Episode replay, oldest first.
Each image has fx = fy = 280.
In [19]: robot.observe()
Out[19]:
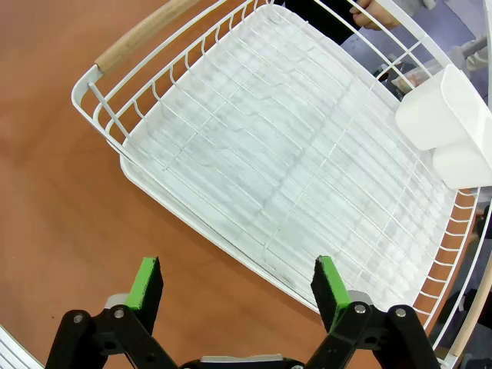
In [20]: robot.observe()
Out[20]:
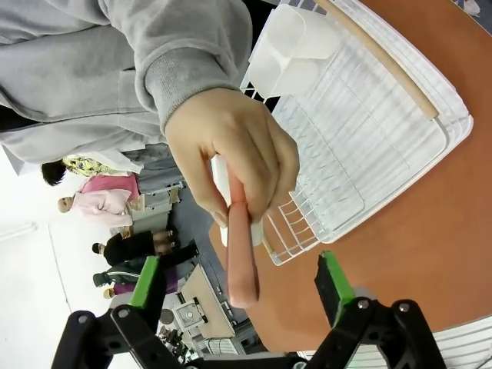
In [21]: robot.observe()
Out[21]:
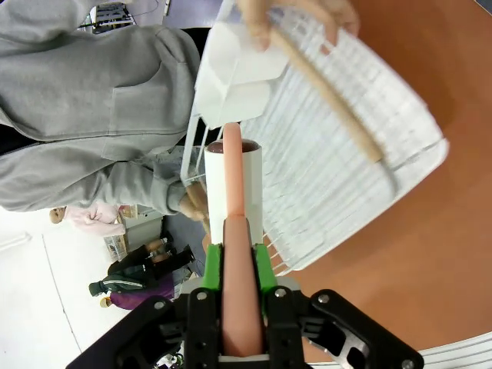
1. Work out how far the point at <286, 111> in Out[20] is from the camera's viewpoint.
61.9 cm
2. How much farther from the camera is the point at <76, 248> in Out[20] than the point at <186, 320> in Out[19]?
450.0 cm
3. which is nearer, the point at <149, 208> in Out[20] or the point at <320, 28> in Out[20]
the point at <320, 28> in Out[20]
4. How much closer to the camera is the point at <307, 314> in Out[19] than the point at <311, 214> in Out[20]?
33.9 cm
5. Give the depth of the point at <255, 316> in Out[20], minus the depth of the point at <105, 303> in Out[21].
-304.2 cm
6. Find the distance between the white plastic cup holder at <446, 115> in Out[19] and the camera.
27.1 cm
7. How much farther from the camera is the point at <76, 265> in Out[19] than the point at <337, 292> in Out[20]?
15.5 cm
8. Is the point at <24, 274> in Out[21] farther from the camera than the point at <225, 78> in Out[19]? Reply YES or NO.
YES
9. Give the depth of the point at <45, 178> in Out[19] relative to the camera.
26.8 cm
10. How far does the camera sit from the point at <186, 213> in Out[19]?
29.0 cm
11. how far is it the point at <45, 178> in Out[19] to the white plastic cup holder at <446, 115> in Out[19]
48.7 cm
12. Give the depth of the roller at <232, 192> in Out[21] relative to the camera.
18.1 cm
